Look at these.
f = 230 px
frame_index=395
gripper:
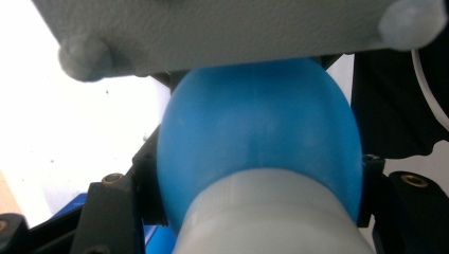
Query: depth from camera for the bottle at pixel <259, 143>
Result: 6.0 centimeters.
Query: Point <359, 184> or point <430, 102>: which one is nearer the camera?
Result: Point <359, 184>.
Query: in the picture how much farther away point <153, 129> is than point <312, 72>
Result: 23.2 centimeters.
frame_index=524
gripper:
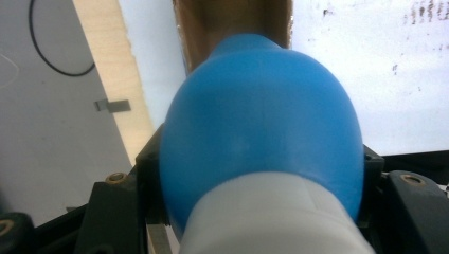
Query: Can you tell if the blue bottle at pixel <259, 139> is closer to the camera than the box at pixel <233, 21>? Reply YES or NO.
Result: YES.
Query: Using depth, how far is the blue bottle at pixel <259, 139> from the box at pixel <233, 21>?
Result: 32.1 centimeters.
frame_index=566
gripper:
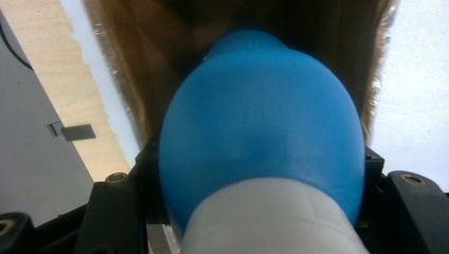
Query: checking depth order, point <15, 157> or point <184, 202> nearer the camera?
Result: Point <184, 202>.
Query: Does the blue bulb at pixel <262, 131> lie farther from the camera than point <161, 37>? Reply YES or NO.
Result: NO.
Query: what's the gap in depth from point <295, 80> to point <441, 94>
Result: 17.8 centimeters.
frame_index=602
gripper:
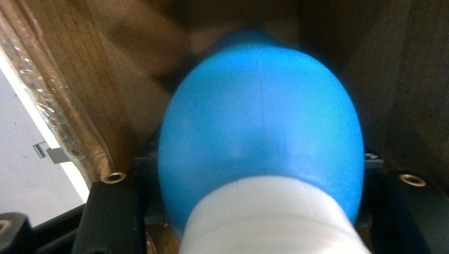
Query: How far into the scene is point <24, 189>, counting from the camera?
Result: 111.5 centimeters.
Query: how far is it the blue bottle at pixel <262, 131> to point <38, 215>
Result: 155.5 centimeters.
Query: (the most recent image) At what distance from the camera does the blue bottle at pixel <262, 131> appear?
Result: 6.1 centimeters.
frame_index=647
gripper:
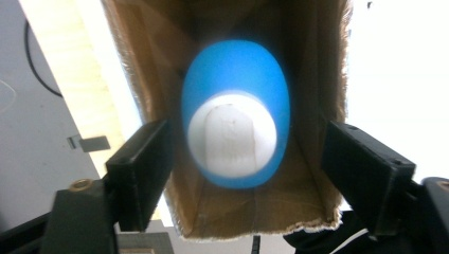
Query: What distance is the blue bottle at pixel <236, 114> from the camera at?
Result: 7.9 centimeters.
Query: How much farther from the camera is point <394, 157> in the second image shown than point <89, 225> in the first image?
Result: 44.2 centimeters.
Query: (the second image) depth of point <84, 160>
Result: 121.2 centimeters.
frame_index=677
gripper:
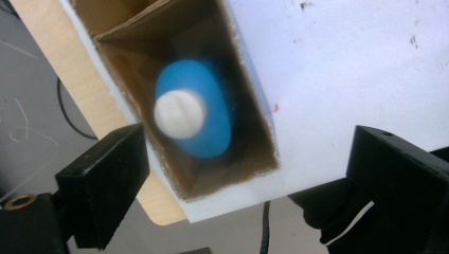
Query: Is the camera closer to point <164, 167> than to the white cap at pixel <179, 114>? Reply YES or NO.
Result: NO.
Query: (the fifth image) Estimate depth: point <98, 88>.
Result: 29.8 centimeters.
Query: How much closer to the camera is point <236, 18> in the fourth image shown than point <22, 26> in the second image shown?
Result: 77.7 centimeters.
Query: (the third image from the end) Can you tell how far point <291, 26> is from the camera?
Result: 18.4 centimeters.
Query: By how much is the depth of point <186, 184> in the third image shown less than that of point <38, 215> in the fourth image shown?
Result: 111.7 centimeters.
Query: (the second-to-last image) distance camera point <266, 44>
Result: 24.7 centimeters.
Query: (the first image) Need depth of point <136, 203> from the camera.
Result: 6.4 centimeters.
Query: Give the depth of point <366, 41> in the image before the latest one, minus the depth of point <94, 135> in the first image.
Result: -7.3 centimeters.
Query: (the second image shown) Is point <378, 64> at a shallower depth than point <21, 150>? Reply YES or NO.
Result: YES.
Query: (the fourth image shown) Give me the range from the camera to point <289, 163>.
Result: 6.1 centimeters.
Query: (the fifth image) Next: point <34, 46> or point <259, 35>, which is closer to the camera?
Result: Point <259, 35>.
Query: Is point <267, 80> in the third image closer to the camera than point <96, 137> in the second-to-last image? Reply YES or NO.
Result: YES.
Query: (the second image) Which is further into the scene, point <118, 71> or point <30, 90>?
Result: Point <30, 90>.
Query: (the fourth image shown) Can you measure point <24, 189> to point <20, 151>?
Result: 22.0 centimeters.
